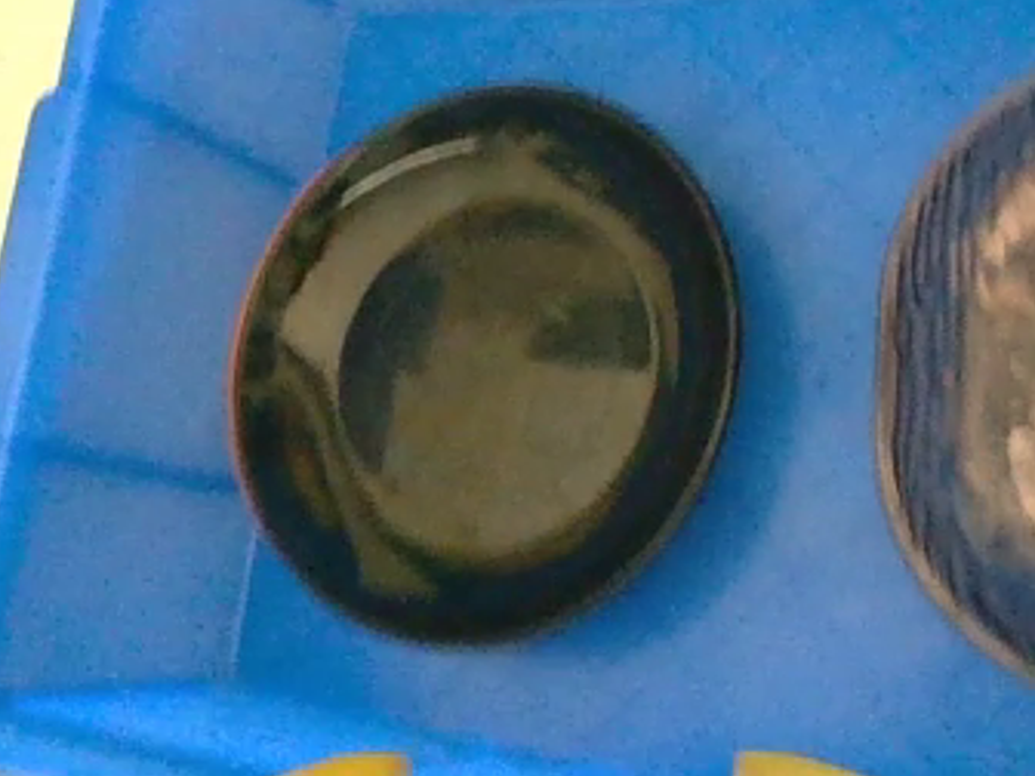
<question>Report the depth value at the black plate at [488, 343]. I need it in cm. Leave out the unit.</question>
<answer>32.6</answer>
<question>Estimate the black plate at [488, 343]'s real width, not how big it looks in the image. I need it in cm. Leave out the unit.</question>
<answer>14.6</answer>
